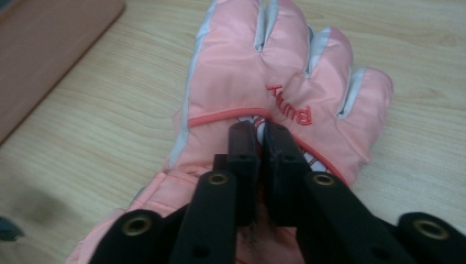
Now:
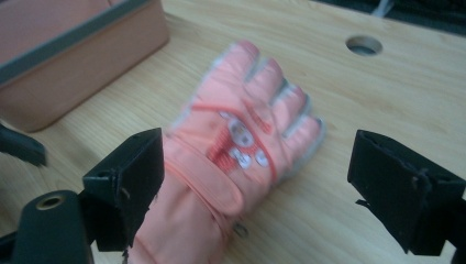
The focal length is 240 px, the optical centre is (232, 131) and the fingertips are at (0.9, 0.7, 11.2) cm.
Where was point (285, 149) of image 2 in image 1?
[349, 132]
